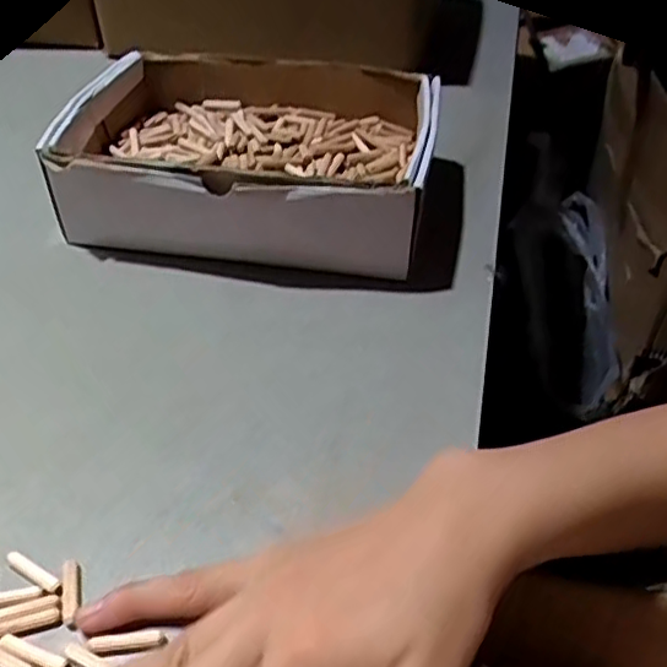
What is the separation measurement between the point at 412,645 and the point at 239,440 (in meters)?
0.154

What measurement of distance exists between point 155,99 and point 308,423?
34.5 centimetres

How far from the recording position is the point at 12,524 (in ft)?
1.064

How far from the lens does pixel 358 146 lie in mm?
548

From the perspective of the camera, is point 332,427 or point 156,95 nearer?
point 332,427

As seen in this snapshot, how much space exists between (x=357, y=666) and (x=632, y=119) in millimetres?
1337

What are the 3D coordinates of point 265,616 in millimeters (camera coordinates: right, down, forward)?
(-24, 98, 244)

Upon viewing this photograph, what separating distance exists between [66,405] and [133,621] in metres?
0.136

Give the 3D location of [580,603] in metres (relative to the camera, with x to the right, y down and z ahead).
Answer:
(0.126, 0.138, 0.358)

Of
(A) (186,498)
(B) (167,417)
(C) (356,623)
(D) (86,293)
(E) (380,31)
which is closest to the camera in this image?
(C) (356,623)

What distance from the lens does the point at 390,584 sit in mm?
244

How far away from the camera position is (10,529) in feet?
1.057

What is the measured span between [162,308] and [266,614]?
233 mm

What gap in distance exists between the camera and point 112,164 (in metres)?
0.426

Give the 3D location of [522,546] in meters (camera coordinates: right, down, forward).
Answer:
(0.074, 0.083, 0.275)

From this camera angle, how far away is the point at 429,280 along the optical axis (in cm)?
46.3

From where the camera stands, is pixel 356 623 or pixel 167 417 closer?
pixel 356 623

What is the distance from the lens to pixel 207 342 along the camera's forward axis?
16.12 inches

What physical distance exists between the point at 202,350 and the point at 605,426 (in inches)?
8.65

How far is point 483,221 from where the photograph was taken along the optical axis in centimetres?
53.6

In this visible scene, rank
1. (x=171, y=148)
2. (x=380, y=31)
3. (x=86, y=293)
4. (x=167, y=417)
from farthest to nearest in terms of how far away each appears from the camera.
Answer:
(x=380, y=31) > (x=171, y=148) > (x=86, y=293) > (x=167, y=417)

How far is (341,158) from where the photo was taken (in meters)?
0.522

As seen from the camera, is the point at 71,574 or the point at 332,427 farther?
the point at 332,427
